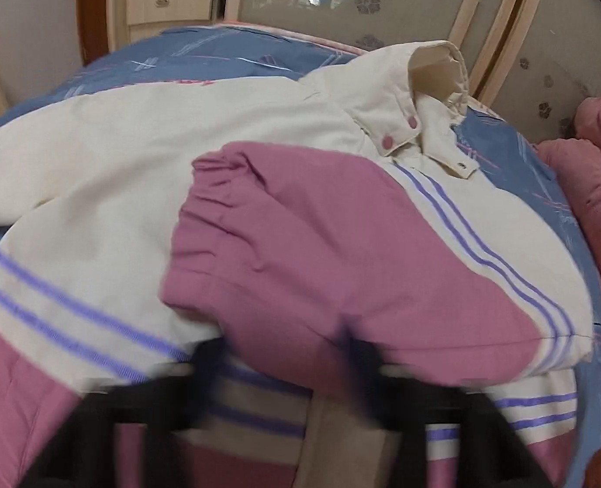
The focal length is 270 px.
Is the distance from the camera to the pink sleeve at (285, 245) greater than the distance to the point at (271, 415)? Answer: yes
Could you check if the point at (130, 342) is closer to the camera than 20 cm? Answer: yes
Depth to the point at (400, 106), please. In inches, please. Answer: 10.7 in
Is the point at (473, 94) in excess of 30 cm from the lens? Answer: yes
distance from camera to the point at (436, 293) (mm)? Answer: 151 mm
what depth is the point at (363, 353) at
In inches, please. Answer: 4.0 in
